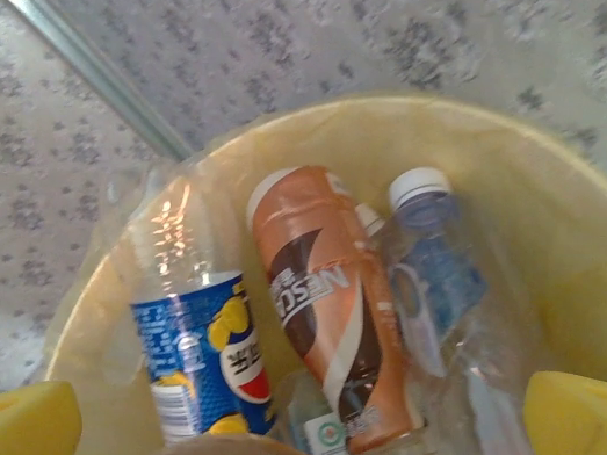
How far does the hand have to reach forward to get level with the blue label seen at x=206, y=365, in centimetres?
8.9 centimetres.
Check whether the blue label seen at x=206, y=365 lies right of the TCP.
Nope.
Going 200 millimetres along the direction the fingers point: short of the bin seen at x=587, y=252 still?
Nope.
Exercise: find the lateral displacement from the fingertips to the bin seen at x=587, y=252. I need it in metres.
Right: 0.113 metres.
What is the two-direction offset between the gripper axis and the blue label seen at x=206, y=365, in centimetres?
Left: 4.1 centimetres and down: 7.1 centimetres.
